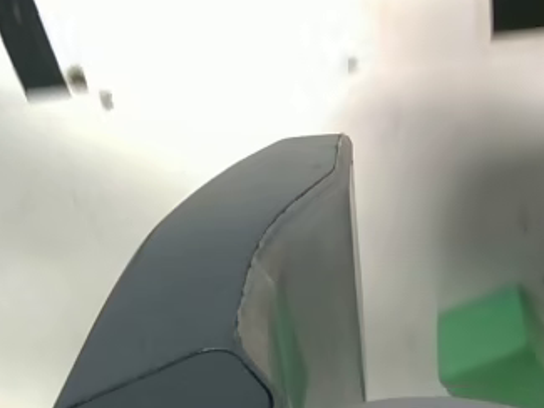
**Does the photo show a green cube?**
yes

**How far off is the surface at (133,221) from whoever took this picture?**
30.4 cm

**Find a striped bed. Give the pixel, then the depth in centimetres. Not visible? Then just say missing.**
missing

